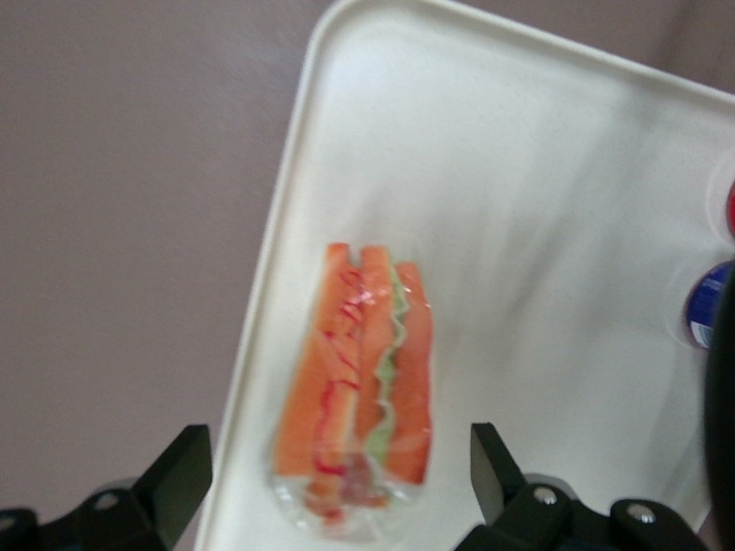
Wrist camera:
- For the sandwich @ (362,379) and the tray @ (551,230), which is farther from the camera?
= tray
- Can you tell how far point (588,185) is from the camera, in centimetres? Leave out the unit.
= 20.7
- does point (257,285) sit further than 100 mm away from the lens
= yes
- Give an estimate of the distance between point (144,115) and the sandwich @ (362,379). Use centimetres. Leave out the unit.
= 15.3
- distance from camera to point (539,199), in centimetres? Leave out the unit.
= 20.8
